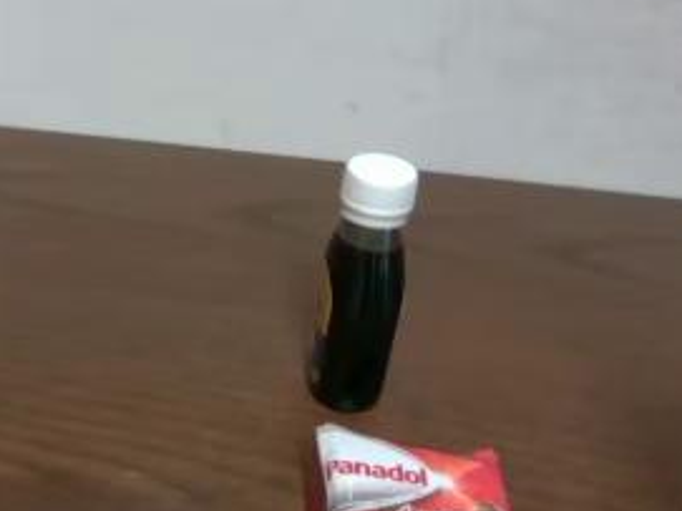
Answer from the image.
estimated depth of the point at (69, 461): 319 mm
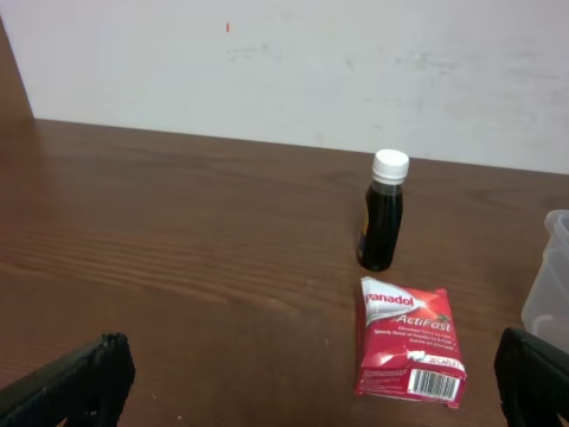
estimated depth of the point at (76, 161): 554 mm
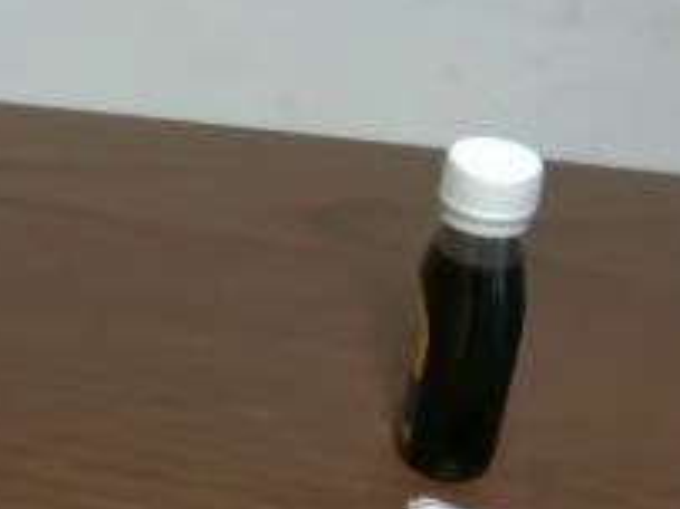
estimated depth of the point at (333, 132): 605 mm
